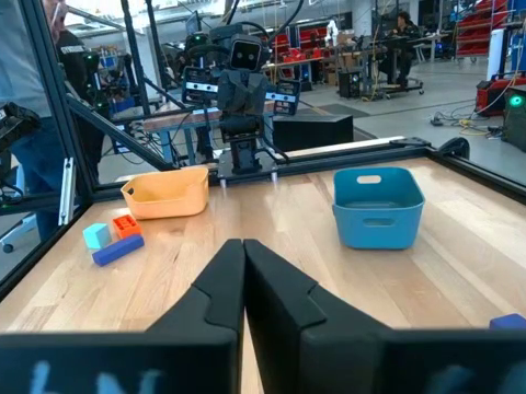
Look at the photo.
Relative to the gripper's fingertips, the purple block near x=518, y=321 is positioned 0.245 m right, 0.146 m down and 0.141 m forward.
Counting only the direction the gripper points, the blue-looking block near x=132, y=242 is ahead of the jaw tips by 0.379 m.
Measured sideways from the fingers, the position of the blue-looking block near x=132, y=242 is 0.133 m left.
